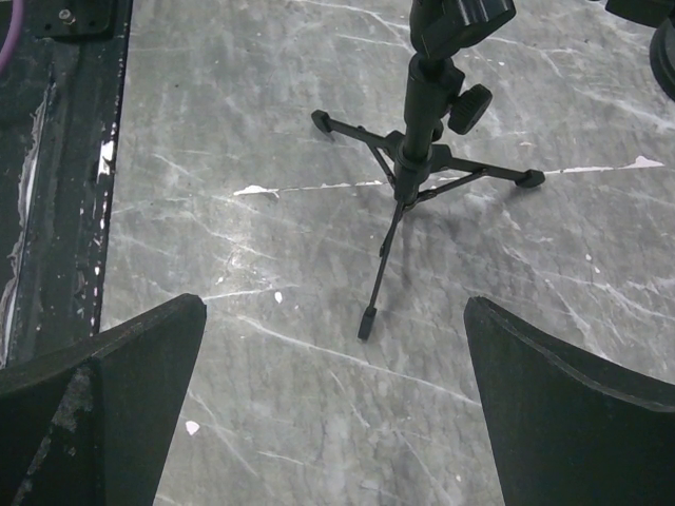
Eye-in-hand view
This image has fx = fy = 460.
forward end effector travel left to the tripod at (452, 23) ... 6.3 cm
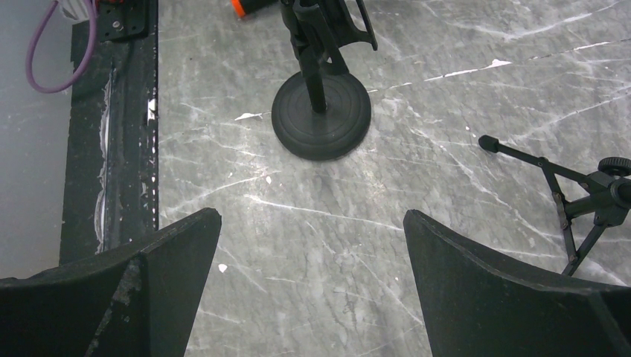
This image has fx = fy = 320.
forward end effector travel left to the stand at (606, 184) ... 7.0 cm
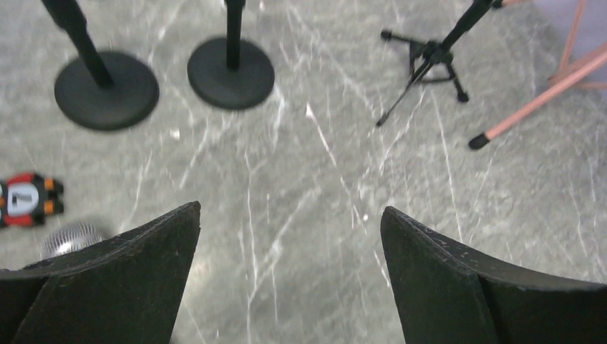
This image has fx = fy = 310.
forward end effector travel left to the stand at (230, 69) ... 28.0 cm
